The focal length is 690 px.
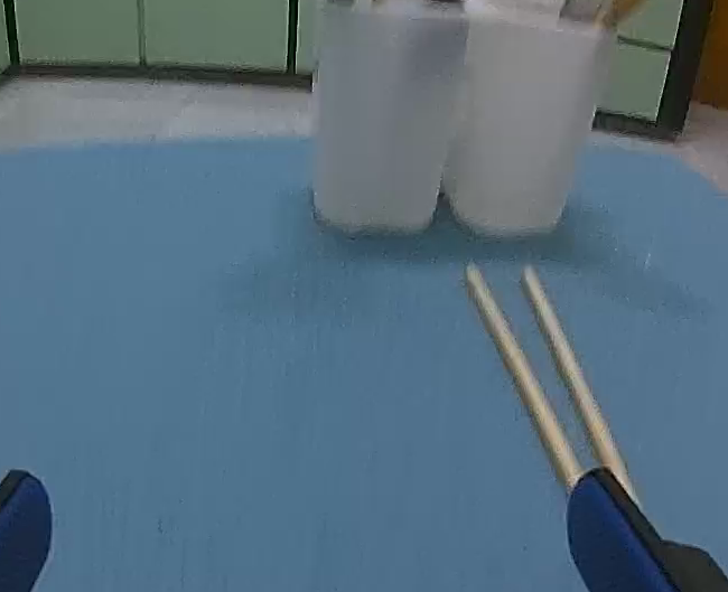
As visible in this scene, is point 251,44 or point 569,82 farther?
point 251,44

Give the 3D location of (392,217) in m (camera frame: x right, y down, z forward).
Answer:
(0.015, -0.041, 0.359)

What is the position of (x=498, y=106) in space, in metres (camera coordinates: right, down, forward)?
(0.068, -0.093, 0.329)

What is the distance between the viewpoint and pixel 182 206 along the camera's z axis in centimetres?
36.5

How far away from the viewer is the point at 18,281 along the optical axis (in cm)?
29.9

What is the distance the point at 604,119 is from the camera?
6.361 ft

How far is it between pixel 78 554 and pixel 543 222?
0.951 feet

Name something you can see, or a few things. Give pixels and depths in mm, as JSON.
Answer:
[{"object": "holders", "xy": [450, 113], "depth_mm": 328}]

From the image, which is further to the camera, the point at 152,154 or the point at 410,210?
the point at 152,154

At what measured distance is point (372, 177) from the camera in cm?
34.1

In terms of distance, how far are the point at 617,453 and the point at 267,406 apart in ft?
0.437

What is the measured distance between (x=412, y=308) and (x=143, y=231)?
0.475 feet

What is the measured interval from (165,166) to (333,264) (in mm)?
144

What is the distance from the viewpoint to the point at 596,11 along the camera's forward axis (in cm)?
33.0

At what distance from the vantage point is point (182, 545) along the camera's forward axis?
0.199 meters

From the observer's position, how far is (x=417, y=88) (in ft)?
1.019

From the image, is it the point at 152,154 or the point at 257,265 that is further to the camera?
the point at 152,154

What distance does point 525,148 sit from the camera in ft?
1.123
